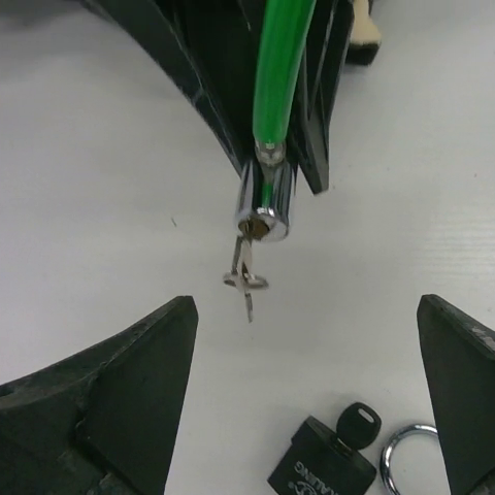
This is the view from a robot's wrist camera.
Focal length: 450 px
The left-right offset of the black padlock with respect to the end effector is 0.008 metres to the right.
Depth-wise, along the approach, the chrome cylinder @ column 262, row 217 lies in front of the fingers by 0.029 metres.
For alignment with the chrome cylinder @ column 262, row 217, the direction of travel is left.
